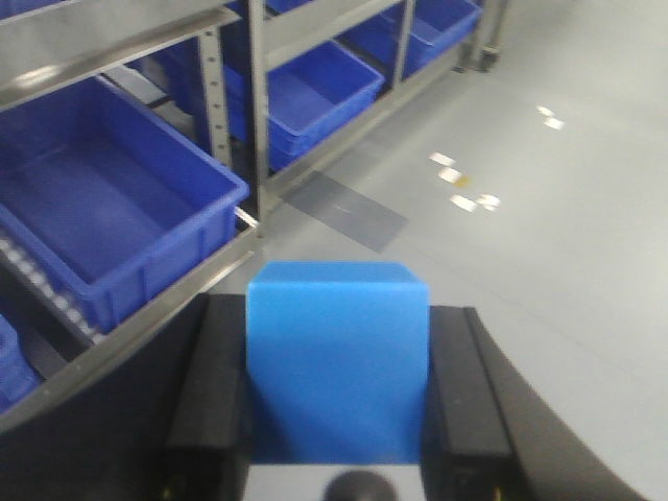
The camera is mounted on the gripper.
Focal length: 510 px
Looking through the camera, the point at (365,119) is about 5.3ft away.
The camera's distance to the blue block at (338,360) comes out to 0.4ft.
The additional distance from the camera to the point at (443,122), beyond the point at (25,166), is 2.3ft.
